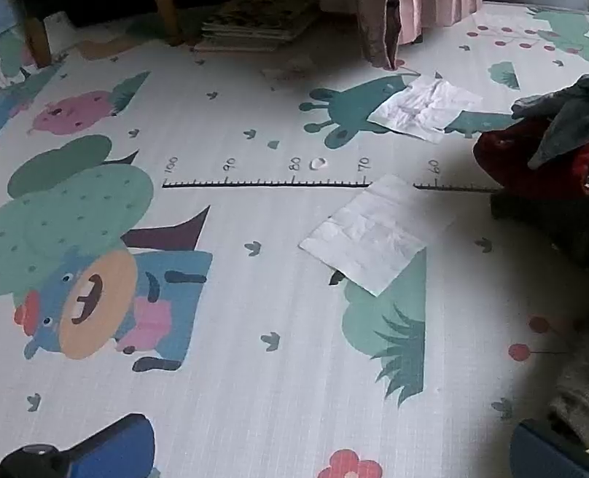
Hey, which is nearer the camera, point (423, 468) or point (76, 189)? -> Point (423, 468).
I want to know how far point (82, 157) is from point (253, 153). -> About 0.325 metres.
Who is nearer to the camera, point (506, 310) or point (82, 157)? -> It looks like point (506, 310) is nearer.
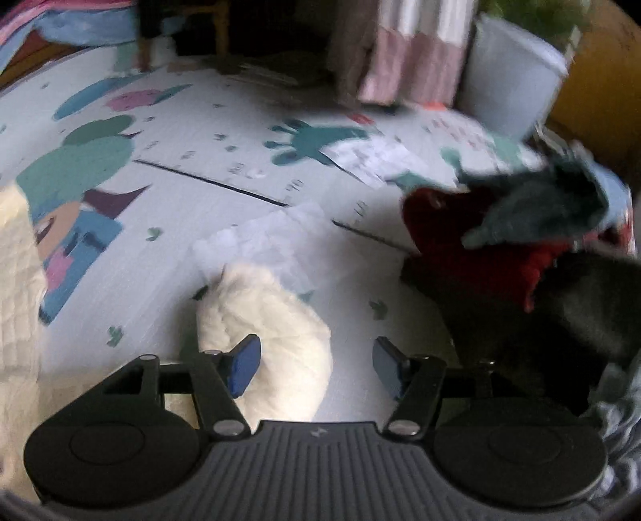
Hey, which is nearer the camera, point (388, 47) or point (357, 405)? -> Point (357, 405).
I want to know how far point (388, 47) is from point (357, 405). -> About 0.525 metres.
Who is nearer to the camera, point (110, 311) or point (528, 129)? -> It looks like point (110, 311) is nearer.
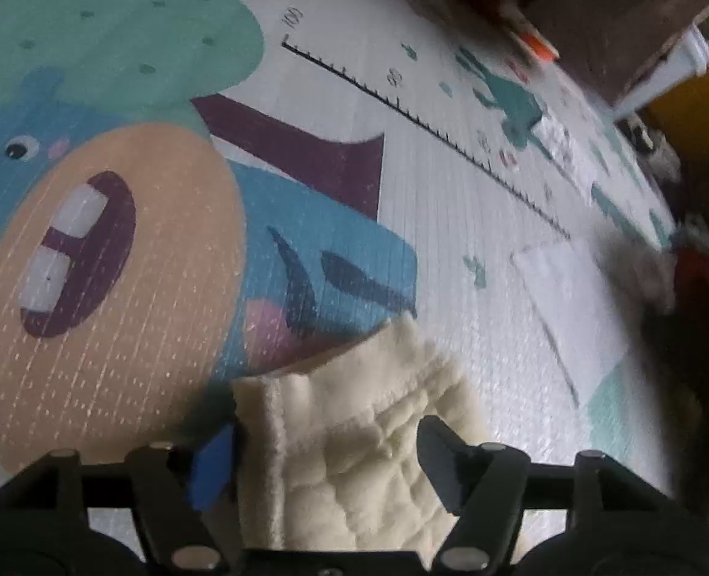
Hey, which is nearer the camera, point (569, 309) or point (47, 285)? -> Point (47, 285).
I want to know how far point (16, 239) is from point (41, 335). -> About 0.042 metres.
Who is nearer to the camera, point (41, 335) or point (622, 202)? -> It looks like point (41, 335) is nearer.
